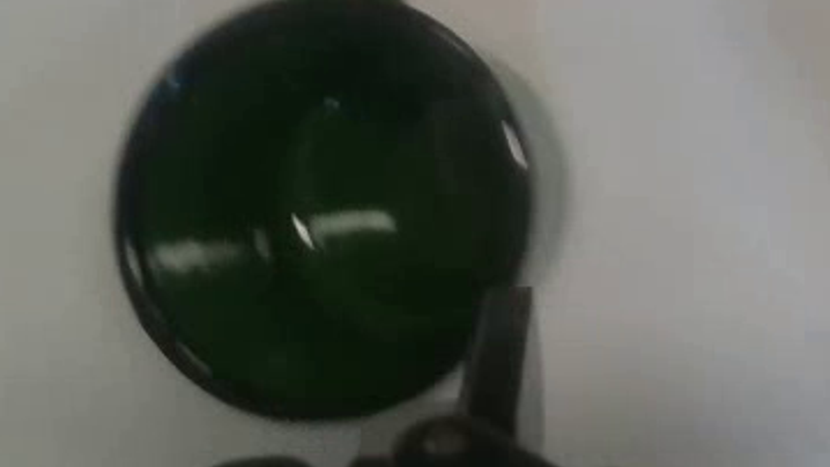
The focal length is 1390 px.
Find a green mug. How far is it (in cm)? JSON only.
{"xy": [324, 206], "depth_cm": 36.3}
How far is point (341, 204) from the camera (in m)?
0.36
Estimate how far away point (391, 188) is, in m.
0.36
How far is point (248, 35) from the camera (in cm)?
29.3
